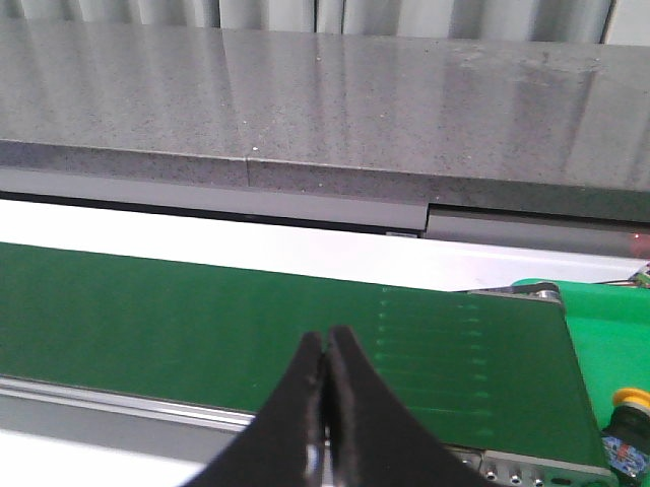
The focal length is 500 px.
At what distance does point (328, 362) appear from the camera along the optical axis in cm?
9.5

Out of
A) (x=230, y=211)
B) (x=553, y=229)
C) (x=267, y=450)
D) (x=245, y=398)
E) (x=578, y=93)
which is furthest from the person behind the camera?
(x=578, y=93)

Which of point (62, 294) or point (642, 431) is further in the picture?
point (62, 294)

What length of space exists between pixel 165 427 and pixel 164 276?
0.128 m

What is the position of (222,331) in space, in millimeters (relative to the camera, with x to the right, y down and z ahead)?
(-79, 80, 402)

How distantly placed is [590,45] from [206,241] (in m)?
0.887

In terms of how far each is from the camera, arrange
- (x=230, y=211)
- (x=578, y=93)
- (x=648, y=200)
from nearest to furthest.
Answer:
(x=648, y=200) → (x=230, y=211) → (x=578, y=93)

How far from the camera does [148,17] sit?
122.9cm

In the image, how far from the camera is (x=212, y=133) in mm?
656

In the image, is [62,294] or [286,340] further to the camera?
[62,294]

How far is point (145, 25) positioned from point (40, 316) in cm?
91.8

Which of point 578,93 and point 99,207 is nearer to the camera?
point 99,207

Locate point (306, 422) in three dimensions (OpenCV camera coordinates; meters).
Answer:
(-0.002, 0.029, 0.076)

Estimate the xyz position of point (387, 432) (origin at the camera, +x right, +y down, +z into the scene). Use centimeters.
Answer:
(0.9, 2.9, 7.2)

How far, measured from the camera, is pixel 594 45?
1.024 meters

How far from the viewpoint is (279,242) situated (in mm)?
621

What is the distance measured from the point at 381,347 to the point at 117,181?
17.37 inches

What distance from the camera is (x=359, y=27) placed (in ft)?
3.804

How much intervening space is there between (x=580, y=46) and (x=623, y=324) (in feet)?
2.394

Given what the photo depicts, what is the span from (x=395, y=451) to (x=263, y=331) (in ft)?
1.124

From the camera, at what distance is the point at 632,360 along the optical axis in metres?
0.464

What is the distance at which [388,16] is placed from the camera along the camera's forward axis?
1.140m

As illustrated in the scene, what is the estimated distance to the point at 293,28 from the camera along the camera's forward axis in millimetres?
1180
